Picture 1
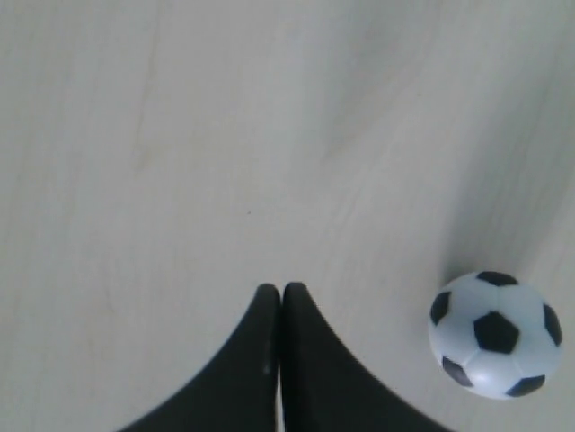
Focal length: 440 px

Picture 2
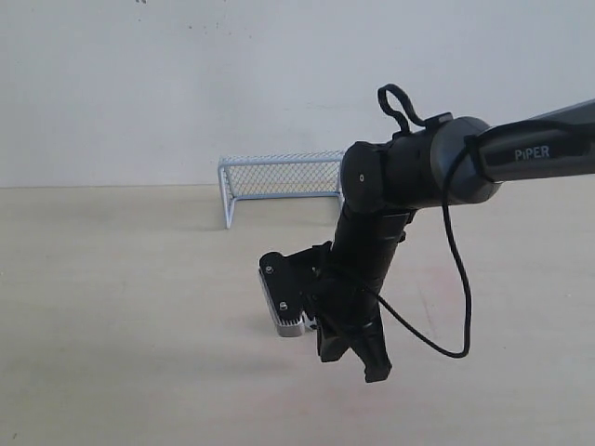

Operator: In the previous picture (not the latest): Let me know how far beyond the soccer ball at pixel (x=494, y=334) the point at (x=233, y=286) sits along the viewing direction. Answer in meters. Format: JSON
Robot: {"result_m": 0.025}
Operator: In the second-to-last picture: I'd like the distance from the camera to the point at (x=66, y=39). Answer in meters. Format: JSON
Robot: {"result_m": 0.130}
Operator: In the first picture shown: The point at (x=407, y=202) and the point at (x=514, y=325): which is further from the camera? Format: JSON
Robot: {"result": "point at (x=407, y=202)"}
